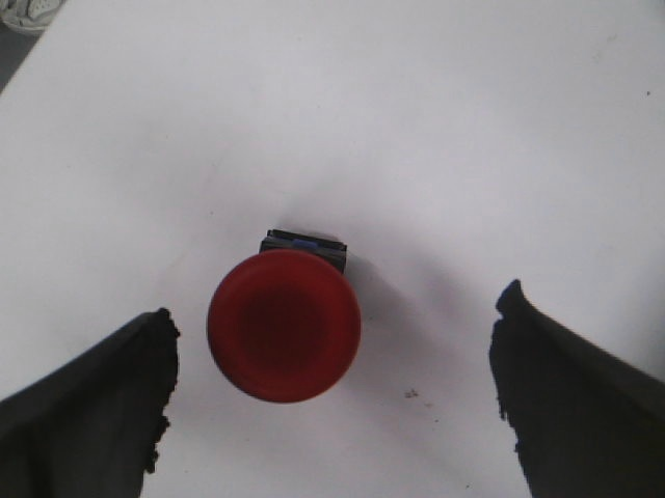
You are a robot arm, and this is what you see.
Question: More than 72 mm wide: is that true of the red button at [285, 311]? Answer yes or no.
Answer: no

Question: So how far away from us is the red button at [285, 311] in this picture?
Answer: I'd estimate 12.6 cm.

